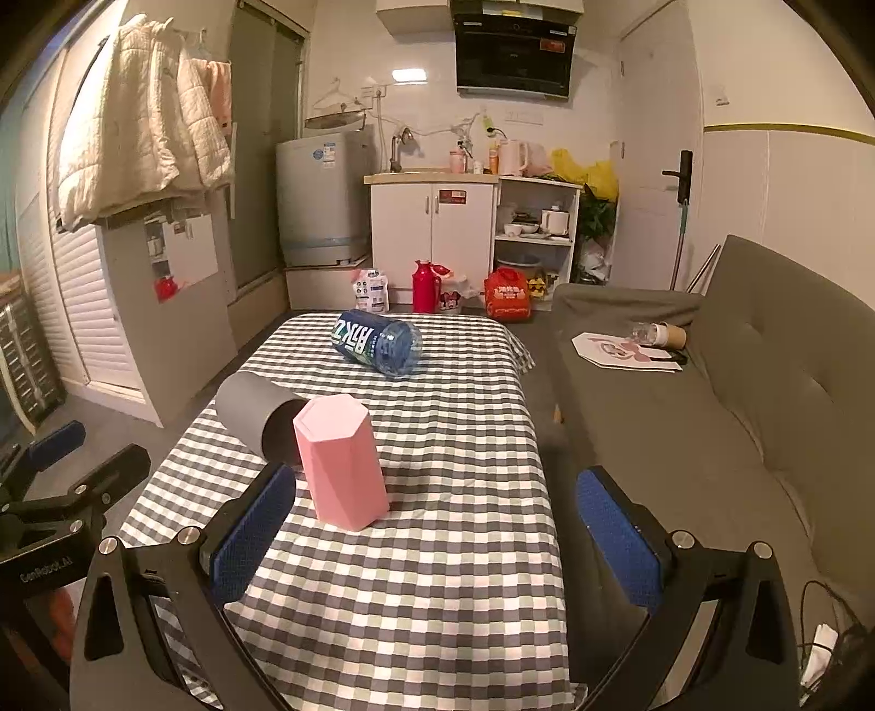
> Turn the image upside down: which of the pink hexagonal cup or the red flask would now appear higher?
The pink hexagonal cup
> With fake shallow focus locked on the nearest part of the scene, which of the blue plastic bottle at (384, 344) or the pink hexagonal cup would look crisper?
The pink hexagonal cup
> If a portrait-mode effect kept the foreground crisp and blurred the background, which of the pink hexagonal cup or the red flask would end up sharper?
The pink hexagonal cup
